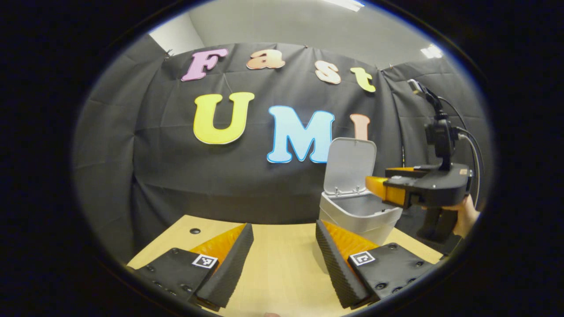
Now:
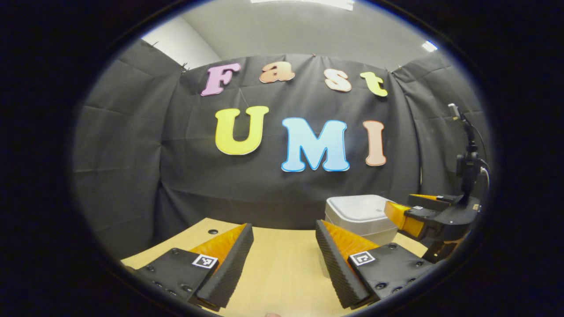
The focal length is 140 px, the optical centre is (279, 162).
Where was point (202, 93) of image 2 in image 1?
[183, 78]
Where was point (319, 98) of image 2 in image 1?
[308, 88]
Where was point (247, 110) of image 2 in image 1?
[231, 96]
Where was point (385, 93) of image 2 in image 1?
[373, 89]
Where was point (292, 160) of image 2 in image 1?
[278, 150]
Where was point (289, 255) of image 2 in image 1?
[282, 253]
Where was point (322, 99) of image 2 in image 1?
[311, 90]
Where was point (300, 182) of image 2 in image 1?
[286, 174]
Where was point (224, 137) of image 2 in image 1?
[203, 124]
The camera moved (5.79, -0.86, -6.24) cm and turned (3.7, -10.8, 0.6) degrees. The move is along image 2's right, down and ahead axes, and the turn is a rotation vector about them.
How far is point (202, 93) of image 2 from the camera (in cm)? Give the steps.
Same point in image 1: (183, 78)
Lens distortion: too large to triangulate
Depth ≈ 89.2 cm
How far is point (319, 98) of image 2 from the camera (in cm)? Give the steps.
Same point in image 1: (308, 88)
Lens distortion: too large to triangulate
Depth ≈ 82.0 cm
